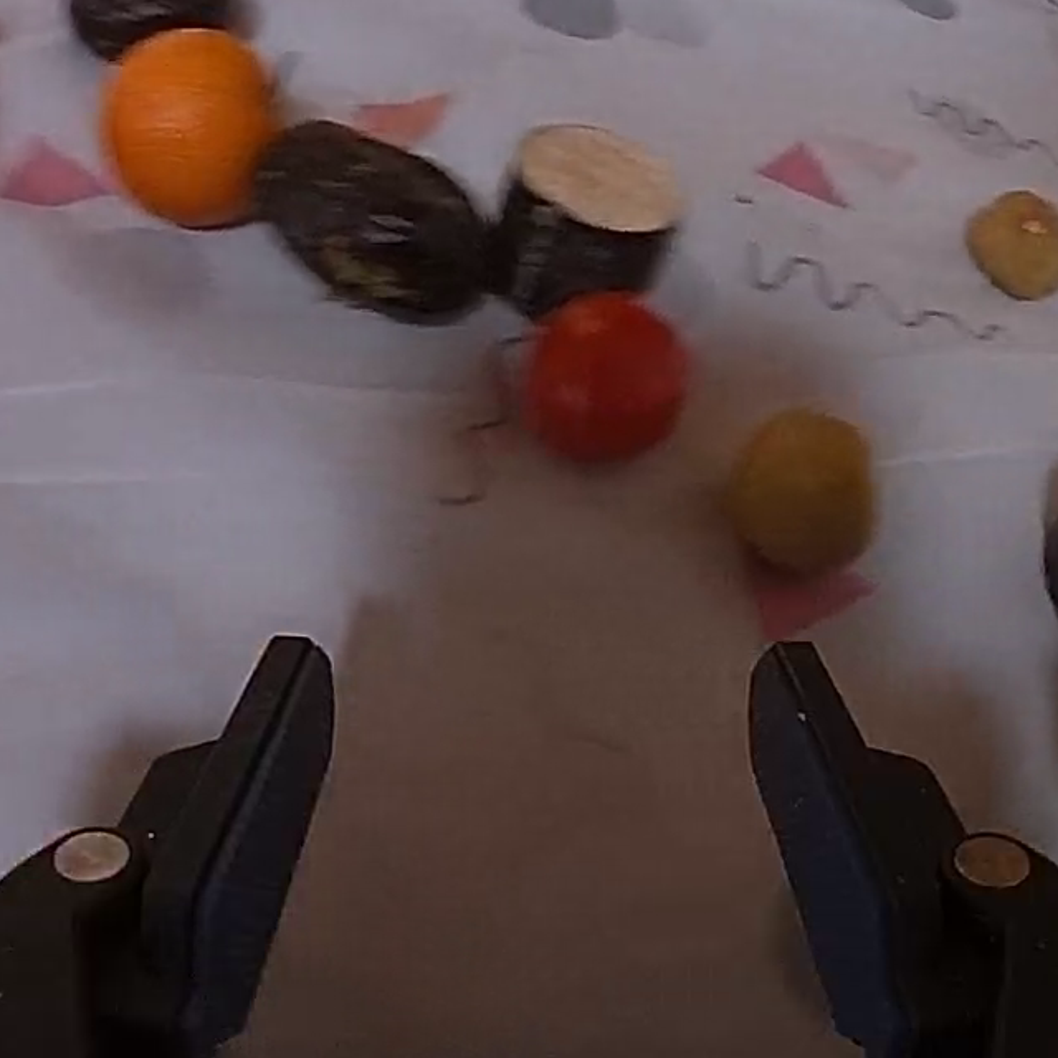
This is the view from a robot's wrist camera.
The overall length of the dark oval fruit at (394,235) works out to 4 cm.
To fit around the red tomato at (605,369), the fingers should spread 3 cm.
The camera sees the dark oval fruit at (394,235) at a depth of 17 cm.
